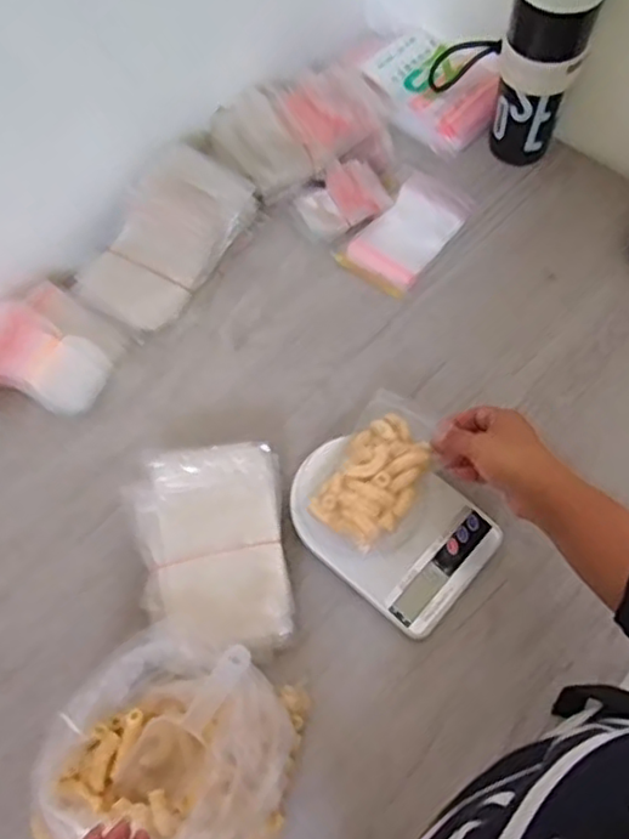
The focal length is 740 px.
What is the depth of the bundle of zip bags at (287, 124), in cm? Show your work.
Edges: (229, 166), (360, 76)
Real size ≈ 18.0 cm
Size in the image = sqrt((360 - 229)^2 + (166 - 76)^2) = 159 px
Depth = focal length * real size / size in the image = 740 * 18.0 / 159 = 83.8 cm
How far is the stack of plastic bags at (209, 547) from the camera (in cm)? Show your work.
Edges: (213, 445), (212, 647)
Real size ≈ 18.1 cm
Size in the image = sqrt((213 - 212)^2 + (647 - 445)^2) = 202 px
Depth = focal length * real size / size in the image = 740 * 18.1 / 202 = 66.3 cm
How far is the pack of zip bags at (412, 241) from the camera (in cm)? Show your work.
Edges: (447, 187), (366, 279)
Real size ≈ 13.8 cm
Size in the image = sqrt((447 - 366)^2 + (279 - 187)^2) = 123 px
Depth = focal length * real size / size in the image = 740 * 13.8 / 123 = 83.0 cm
